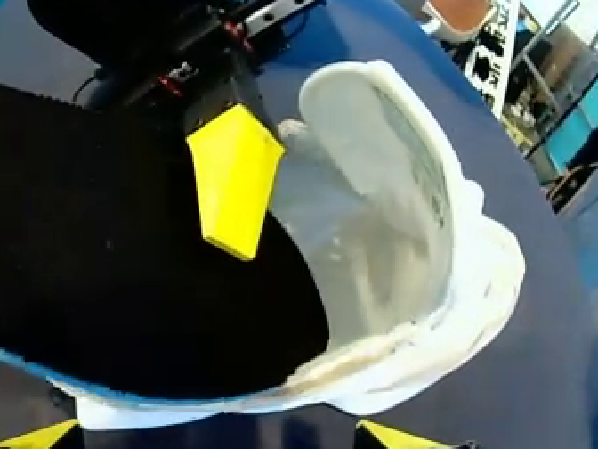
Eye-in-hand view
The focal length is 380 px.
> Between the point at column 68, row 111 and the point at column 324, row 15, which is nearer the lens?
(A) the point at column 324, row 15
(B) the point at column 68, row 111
B
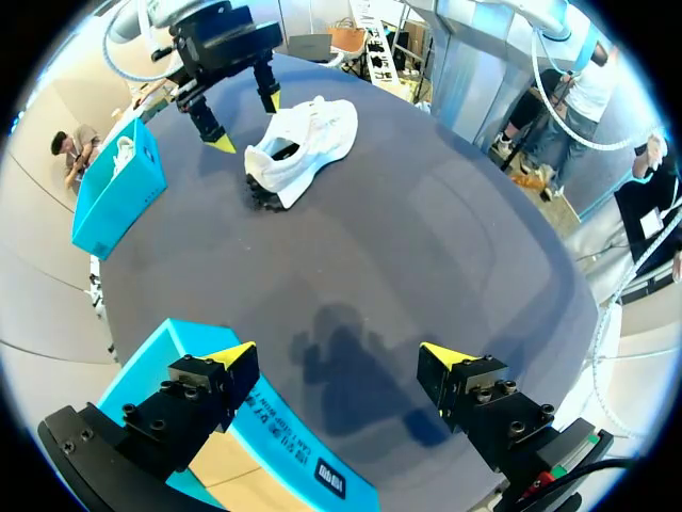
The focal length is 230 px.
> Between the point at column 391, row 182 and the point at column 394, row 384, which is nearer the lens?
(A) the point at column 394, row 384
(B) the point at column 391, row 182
A
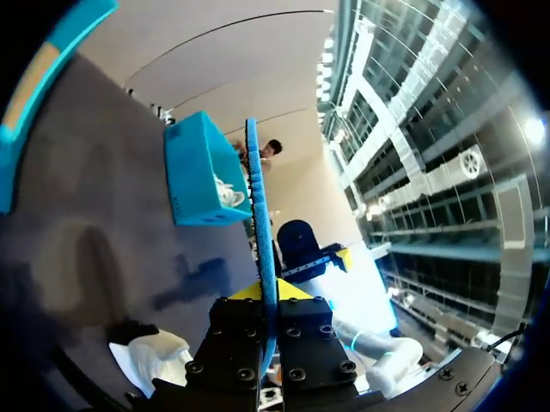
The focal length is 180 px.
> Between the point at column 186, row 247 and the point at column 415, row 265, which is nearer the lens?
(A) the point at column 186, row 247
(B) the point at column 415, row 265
A
